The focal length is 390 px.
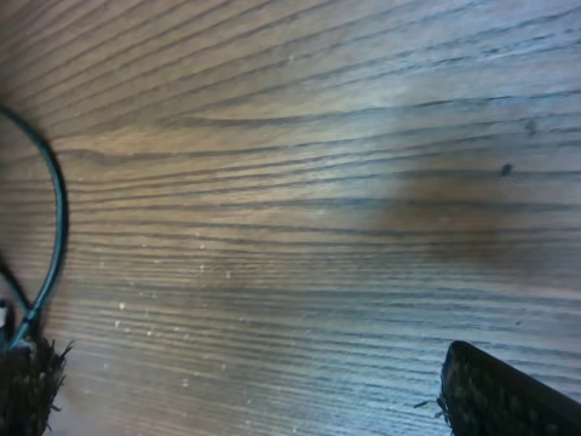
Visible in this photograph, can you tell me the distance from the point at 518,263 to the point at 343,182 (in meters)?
0.060

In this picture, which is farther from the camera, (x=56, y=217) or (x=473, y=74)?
(x=56, y=217)

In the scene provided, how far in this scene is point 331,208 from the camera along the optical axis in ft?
0.477

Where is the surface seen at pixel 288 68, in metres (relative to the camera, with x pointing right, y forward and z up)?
(-0.001, 0.143, 0.054)

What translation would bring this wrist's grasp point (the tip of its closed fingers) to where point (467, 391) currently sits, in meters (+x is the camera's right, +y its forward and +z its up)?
(0.047, -0.005, -0.004)

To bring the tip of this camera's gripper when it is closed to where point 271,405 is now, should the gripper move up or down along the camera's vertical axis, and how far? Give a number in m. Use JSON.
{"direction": "down", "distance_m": 0.045}

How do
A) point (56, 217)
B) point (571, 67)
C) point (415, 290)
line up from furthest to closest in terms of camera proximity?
1. point (56, 217)
2. point (415, 290)
3. point (571, 67)

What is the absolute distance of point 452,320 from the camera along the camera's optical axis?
0.137 meters

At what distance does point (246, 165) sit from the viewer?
6.07 inches

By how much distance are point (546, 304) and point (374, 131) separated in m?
0.076

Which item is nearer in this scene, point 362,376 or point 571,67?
point 571,67

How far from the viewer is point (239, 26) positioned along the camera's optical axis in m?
0.147

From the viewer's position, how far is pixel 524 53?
0.120 metres

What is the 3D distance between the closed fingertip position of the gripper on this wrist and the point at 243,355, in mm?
78

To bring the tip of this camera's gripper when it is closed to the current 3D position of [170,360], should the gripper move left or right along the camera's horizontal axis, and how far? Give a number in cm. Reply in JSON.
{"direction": "left", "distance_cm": 4.8}

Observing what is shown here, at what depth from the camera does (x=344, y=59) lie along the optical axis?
136 millimetres

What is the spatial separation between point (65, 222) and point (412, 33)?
178mm

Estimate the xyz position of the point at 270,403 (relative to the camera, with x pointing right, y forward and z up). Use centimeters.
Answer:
(-0.9, 16.7, -7.9)

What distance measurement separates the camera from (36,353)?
8.2 centimetres

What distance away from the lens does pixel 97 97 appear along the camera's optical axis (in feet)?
0.571

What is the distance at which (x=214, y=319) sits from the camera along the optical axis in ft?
0.557

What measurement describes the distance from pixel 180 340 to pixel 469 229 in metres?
0.129

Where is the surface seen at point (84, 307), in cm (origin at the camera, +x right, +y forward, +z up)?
(-10.8, 19.7, -4.7)

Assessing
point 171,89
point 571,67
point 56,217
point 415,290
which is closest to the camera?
point 571,67

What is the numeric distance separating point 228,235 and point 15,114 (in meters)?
0.138

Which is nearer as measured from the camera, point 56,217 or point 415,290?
point 415,290

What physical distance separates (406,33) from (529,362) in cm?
11.2
